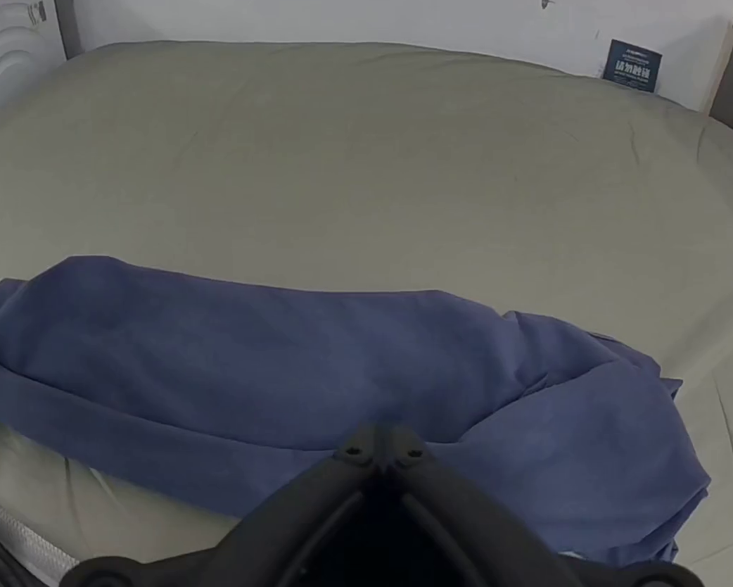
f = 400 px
The distance between the lens and the point at [468, 400] is 25 cm.
Of the point at [627, 1] and the point at [298, 449], the camera is farther from the point at [627, 1].
The range from the camera to the point at [693, 457] is 16 cm.
The depth of the point at [491, 447] is 20 cm.
